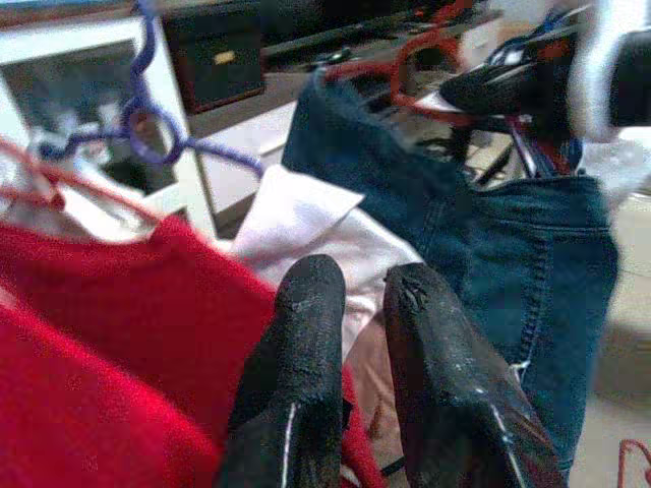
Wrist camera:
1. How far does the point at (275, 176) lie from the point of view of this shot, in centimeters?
~25 cm.
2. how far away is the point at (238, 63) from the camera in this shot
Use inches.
~41 in.
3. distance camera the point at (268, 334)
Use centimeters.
~7 cm.
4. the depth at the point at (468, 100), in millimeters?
~266 mm.
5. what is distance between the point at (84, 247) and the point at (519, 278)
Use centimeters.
~26 cm.
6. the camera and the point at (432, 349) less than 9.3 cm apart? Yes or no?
Yes.
